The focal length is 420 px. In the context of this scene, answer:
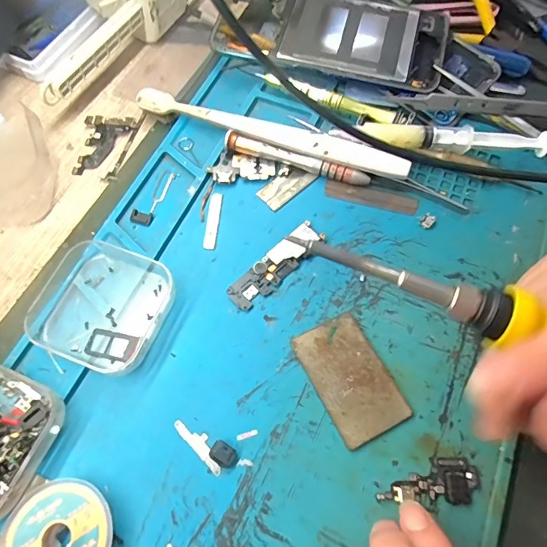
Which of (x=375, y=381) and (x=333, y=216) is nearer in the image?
(x=375, y=381)

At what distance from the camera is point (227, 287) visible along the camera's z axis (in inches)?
9.39

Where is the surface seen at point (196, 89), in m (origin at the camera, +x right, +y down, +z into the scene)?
(-0.055, -0.132, 0.304)

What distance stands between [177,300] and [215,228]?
51 millimetres

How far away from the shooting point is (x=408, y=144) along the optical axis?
25.8 cm

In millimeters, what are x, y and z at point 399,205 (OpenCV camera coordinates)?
(77, -42, 260)

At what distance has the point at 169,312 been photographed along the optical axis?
229 mm

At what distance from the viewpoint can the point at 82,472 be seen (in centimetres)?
20.1

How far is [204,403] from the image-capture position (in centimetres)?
21.2

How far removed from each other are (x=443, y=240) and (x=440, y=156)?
0.056 meters

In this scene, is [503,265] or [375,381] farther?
[503,265]

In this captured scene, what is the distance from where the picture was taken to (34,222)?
26.5cm

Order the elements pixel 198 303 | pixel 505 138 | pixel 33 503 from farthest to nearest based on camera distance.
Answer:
pixel 505 138
pixel 198 303
pixel 33 503

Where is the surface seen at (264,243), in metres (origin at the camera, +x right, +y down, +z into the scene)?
(-0.005, -0.018, 0.251)

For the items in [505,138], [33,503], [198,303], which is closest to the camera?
[33,503]

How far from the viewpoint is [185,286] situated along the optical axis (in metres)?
0.237

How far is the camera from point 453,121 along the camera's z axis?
0.283 metres

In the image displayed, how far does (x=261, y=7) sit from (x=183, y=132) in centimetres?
15.0

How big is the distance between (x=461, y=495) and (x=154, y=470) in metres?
0.141

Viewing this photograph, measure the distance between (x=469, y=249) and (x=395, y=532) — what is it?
0.509 feet

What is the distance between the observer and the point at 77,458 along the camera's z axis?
0.204 m
